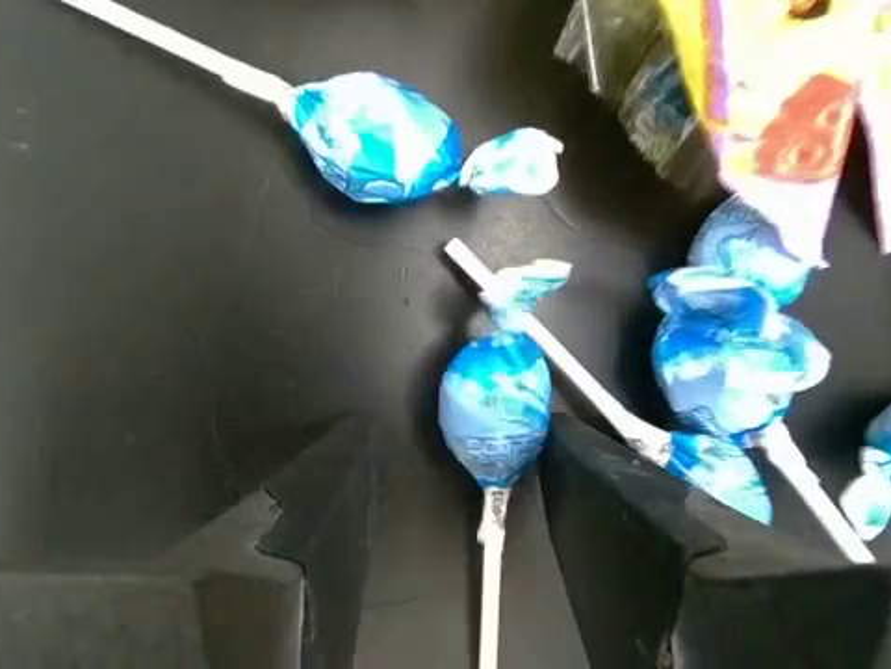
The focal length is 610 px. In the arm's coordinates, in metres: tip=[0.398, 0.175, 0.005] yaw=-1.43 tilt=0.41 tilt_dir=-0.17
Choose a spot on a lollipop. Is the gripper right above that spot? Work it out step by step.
Lollipop: pixel (494, 409)
Spot straight below the gripper: (454, 439)
Offset right in the image ≈ 0.003 m
Offset up in the image ≈ 0.008 m
Image right, in the arm's axes = (cos(yaw), sin(yaw)) = (cos(-1.43), sin(-1.43)) = (0.140, -0.990)
Image up, in the arm's axes = (-sin(yaw), cos(yaw)) = (0.990, 0.140)
Move = offset right · image right + offset up · image up = 0.003 · (0.140, -0.990) + 0.008 · (0.990, 0.140) = (0.008, -0.002) m
Target = tip + move = (0.398, 0.175) + (0.008, -0.002) = (0.406, 0.173) m
Length of the move = √(0.008² + (-0.002)²) = 0.008 m
Lined up (within 0.02 m)? 0.008 < 0.02, so yes
